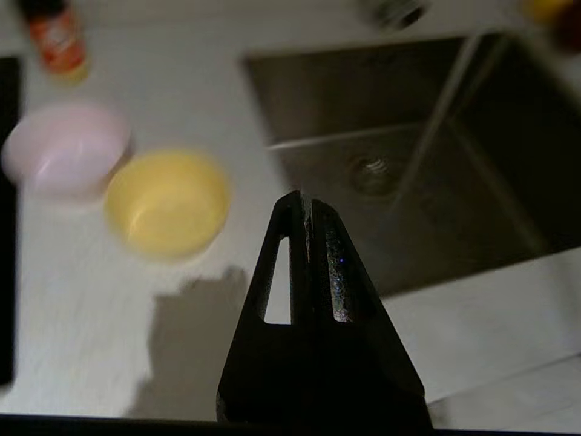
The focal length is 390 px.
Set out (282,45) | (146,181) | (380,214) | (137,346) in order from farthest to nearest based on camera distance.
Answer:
(380,214), (282,45), (146,181), (137,346)

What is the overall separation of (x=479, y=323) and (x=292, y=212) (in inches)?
14.44

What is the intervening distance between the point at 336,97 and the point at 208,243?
43.3 centimetres

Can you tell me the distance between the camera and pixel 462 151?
0.84m

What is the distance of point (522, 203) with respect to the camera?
75.9 centimetres

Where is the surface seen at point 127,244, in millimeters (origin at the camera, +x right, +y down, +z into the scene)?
(-171, 28, 399)

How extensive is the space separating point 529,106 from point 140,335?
73.0cm

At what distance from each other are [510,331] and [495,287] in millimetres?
47

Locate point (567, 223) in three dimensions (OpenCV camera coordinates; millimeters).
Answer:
(459, 9, 681)

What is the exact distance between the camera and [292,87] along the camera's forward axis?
67.4 centimetres

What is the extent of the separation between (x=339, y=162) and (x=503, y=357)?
47.9 centimetres

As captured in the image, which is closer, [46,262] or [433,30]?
[46,262]

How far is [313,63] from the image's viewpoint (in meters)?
0.65

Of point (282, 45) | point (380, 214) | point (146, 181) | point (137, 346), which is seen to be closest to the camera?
point (137, 346)

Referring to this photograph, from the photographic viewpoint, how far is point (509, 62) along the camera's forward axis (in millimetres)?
742

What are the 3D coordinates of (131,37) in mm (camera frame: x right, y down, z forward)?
(-239, -270, 574)

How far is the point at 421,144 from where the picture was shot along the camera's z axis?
841 millimetres

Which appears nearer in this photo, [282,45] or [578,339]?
[578,339]

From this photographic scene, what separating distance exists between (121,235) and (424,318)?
1.051ft

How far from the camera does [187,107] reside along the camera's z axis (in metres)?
0.52

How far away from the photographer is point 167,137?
48.5 centimetres

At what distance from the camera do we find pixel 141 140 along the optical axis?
47.7cm

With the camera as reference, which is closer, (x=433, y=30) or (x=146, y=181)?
(x=146, y=181)
